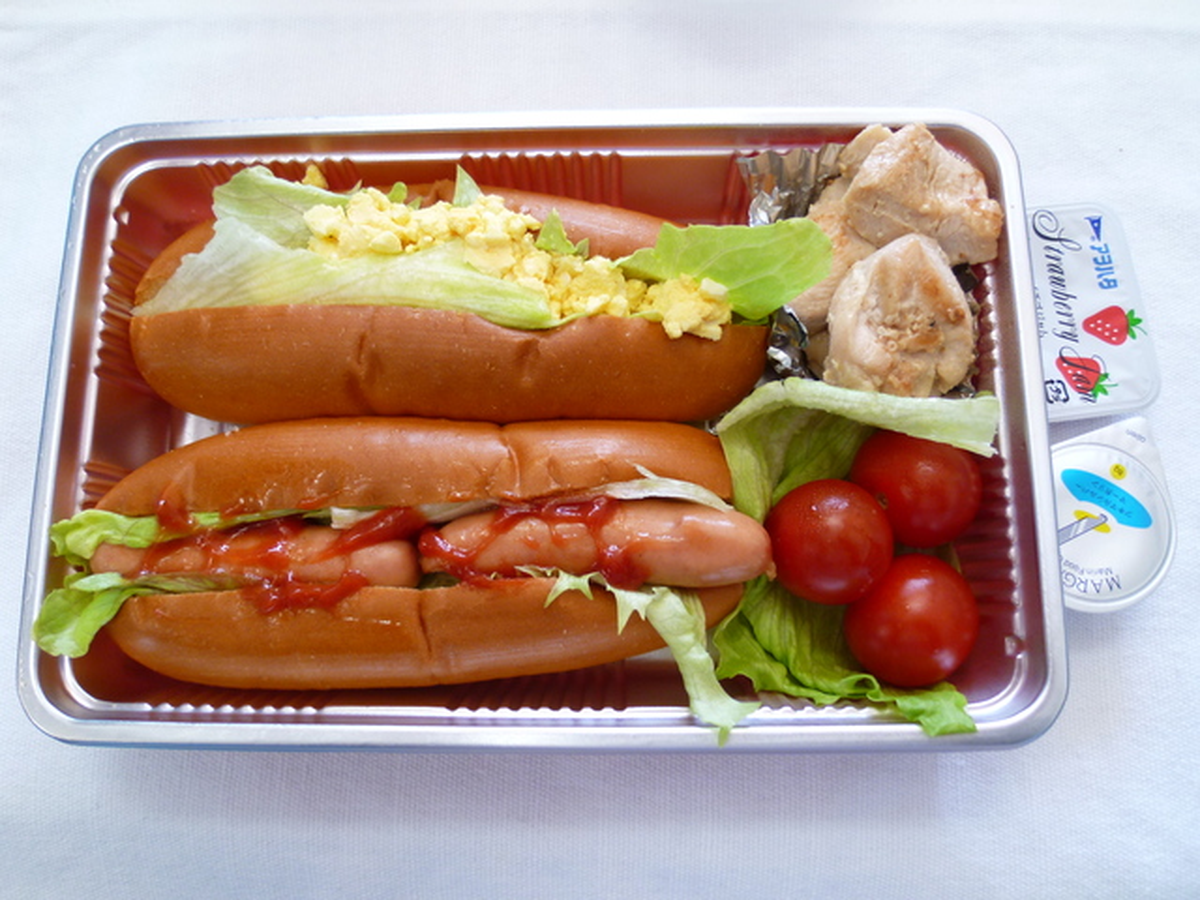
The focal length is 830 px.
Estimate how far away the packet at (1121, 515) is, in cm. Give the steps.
Edge pixels: (1107, 426), (1123, 608)
Real size ≈ 4.8 cm
Size in the image = sqrt((1123 - 1107)^2 + (608 - 426)^2) = 183 px
Distance from the camera = focal length * real size / size in the image = 830 * 4.8 / 183 = 21.8 cm
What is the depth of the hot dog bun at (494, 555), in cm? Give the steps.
Edge pixels: (95, 550), (769, 550)
Real size ≈ 16.2 cm
Size in the image = 769 - 95 = 674 px
Distance from the camera = focal length * real size / size in the image = 830 * 16.2 / 674 = 19.9 cm
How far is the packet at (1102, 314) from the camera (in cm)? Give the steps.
Edge pixels: (1078, 204), (1105, 416)
Real size ≈ 5.8 cm
Size in the image = sqrt((1105 - 1078)^2 + (416 - 204)^2) = 214 px
Distance from the camera = focal length * real size / size in the image = 830 * 5.8 / 214 = 22.5 cm
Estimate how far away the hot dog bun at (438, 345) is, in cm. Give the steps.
Edge pixels: (130, 329), (765, 329)
Real size ≈ 16.1 cm
Size in the image = 765 - 130 = 635 px
Distance from the camera = focal length * real size / size in the image = 830 * 16.1 / 635 = 21.0 cm
